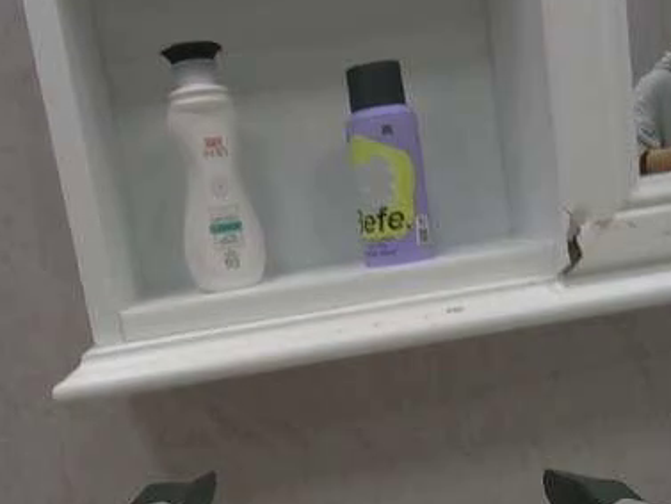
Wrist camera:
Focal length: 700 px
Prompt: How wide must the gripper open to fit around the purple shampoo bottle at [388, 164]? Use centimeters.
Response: Close to 4.2 cm.

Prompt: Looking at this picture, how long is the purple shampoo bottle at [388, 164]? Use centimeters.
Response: Best guess, 12.1 cm.

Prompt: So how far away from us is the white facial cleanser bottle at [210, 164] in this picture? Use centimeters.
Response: Its depth is about 41.5 cm.

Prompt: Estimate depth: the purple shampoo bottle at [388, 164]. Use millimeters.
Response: It's 418 mm away.

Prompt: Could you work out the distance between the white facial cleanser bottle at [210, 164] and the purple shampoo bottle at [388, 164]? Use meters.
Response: Best guess: 0.106 m.

